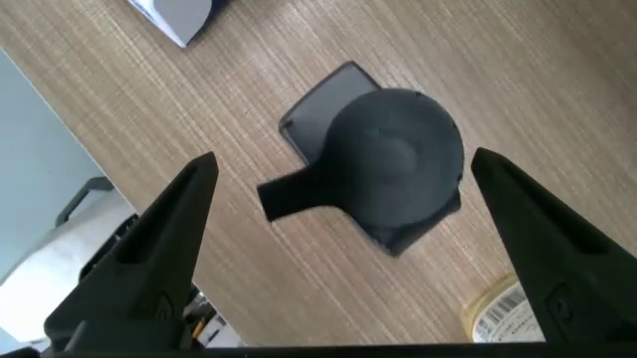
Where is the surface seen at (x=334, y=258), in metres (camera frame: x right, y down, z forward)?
(0.010, 0.048, 0.195)

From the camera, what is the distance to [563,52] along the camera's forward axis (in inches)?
7.28

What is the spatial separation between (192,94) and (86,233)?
2.300 ft

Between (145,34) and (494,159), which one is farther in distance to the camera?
(145,34)

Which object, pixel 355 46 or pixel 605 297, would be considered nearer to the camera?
pixel 605 297

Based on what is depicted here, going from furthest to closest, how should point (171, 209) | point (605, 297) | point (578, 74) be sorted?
point (578, 74) → point (171, 209) → point (605, 297)

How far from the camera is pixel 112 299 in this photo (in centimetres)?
6.5

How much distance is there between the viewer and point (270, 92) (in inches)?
7.62

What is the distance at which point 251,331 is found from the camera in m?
0.20

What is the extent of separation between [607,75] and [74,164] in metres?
1.11

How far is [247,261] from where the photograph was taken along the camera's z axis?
0.20 m

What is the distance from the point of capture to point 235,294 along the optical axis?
198mm

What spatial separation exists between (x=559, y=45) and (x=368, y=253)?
162mm

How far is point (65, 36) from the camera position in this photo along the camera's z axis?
7.84 inches

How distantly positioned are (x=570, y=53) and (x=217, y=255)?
0.779 feet

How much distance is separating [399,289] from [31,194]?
1.10m

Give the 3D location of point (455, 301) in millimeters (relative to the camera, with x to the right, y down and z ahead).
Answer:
(81, 73, 193)

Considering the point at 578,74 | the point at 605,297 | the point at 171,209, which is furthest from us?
the point at 578,74

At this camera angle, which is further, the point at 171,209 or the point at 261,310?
the point at 261,310

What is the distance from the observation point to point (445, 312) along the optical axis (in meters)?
0.19

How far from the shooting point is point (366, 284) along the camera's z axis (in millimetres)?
194

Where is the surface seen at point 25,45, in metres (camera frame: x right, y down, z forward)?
(-0.183, -0.083, 0.201)

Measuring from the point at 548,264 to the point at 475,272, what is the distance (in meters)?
0.12
